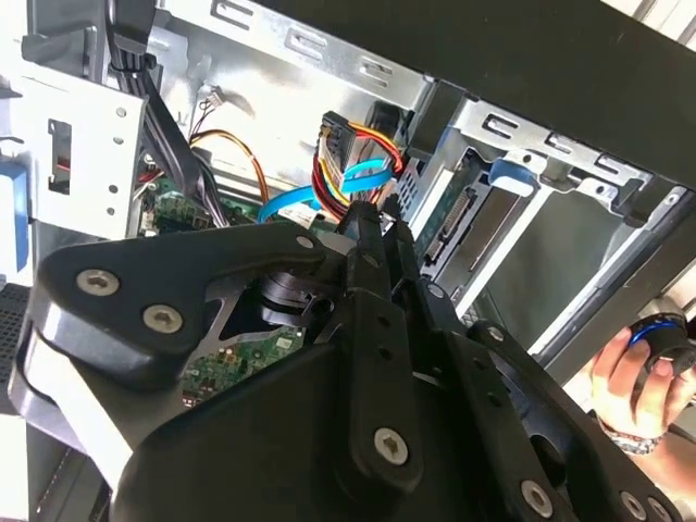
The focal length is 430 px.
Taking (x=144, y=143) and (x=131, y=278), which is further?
(x=144, y=143)

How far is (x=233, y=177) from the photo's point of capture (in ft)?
1.071

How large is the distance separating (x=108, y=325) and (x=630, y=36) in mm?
154

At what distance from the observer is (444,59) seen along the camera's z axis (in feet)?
0.416

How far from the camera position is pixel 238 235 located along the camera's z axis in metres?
0.101

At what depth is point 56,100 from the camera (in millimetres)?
141

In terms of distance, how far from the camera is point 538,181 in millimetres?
172

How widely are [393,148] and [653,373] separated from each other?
1.152ft

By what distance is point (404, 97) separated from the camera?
0.138m

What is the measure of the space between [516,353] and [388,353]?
0.049 metres

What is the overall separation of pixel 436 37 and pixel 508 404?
0.101m

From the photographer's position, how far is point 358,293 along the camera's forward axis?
0.099 m

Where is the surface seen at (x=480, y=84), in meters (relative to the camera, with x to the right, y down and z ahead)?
(0.041, -0.053, 0.131)

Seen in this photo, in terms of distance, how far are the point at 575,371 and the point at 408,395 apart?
0.173m

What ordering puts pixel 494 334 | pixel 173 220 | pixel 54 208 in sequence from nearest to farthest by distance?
pixel 494 334, pixel 54 208, pixel 173 220

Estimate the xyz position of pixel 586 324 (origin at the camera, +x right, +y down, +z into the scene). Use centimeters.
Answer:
(10.9, 3.0, 19.4)

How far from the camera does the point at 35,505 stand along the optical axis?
0.313 m

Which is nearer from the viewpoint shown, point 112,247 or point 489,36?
point 112,247

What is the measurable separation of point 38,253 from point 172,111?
0.356 feet

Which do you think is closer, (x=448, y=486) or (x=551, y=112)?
(x=448, y=486)

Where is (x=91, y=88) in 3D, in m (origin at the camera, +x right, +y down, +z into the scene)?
(-0.083, -0.056, 0.139)

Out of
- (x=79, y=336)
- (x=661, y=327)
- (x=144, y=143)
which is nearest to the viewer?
(x=79, y=336)

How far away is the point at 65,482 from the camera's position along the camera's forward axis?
34.4 cm
